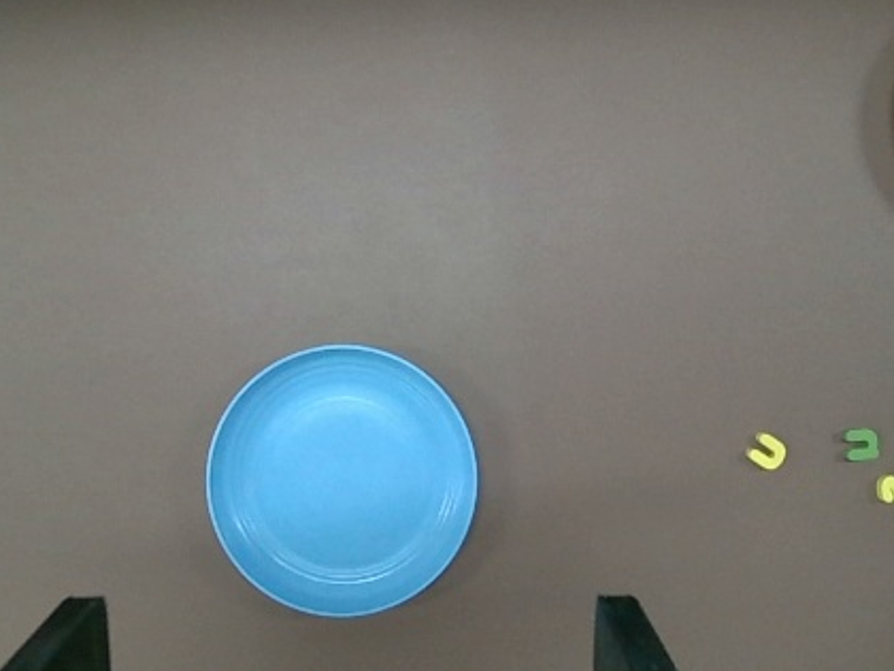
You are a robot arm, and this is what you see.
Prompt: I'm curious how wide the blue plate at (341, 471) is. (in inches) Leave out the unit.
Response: 7.7

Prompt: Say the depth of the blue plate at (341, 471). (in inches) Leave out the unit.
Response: 24.3

